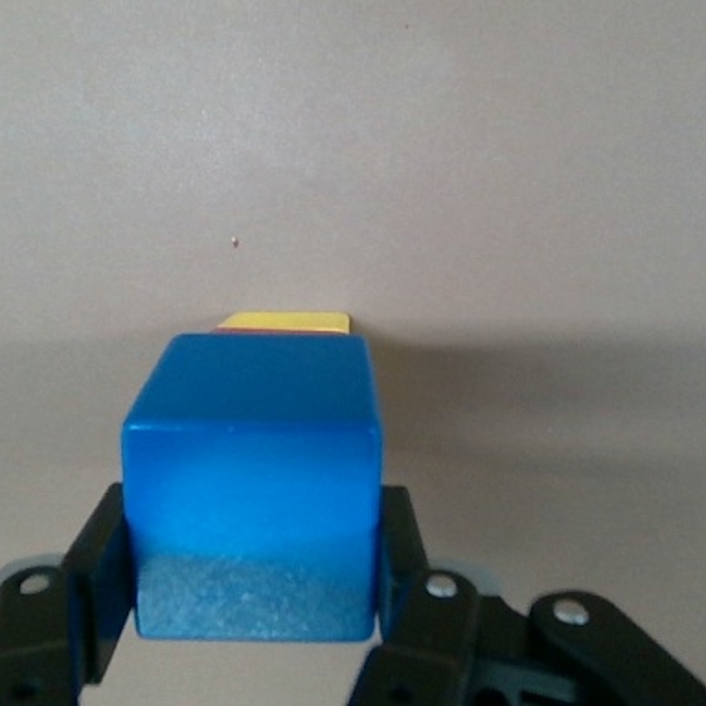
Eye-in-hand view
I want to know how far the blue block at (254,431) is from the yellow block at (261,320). The distance is about 16.5 centimeters.
